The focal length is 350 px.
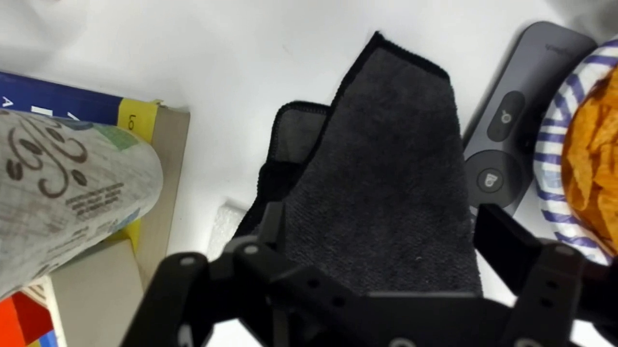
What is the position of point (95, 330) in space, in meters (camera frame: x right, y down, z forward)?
(-0.116, 0.084, 0.191)

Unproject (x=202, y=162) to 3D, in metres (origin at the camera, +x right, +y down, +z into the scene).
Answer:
(-0.081, -0.009, 0.262)

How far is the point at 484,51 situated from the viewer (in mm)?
225

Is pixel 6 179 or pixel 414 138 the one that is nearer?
pixel 6 179

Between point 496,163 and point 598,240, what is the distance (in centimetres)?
6.7

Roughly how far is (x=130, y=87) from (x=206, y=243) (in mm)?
129

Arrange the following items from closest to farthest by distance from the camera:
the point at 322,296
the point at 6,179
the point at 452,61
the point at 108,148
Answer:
the point at 322,296 < the point at 6,179 < the point at 108,148 < the point at 452,61

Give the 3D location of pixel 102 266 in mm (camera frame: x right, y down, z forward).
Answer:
(-119, 52, 202)

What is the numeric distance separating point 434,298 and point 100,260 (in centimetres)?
18.6

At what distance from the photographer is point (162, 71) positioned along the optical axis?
0.844 ft

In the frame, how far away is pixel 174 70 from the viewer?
256 millimetres

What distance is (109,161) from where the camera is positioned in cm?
17.2

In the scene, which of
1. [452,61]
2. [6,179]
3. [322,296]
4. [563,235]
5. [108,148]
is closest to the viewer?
[322,296]

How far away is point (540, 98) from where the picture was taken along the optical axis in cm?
21.8

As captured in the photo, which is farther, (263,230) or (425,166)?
(425,166)

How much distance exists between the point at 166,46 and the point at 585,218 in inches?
11.43

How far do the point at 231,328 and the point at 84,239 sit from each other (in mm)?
156

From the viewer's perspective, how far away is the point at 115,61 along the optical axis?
10.29 inches

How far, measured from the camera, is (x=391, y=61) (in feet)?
0.77

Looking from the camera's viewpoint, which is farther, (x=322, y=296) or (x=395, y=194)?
(x=395, y=194)

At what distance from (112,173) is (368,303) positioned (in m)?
0.14

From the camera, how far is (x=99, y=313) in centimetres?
19.5

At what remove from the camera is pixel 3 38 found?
0.27 meters
